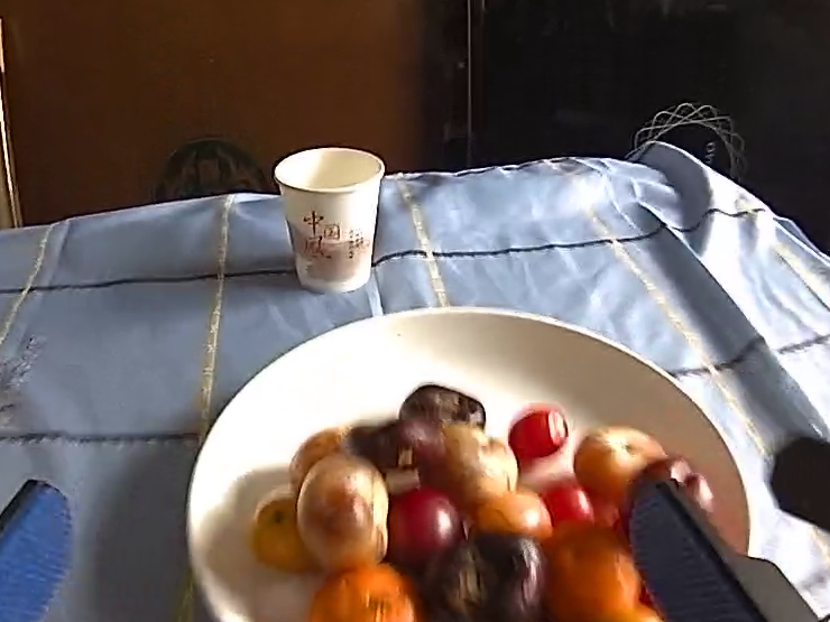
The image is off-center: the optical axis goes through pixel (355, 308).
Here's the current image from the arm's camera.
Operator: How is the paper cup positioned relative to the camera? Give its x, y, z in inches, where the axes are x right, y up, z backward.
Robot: (-0.5, 3.2, -18.9)
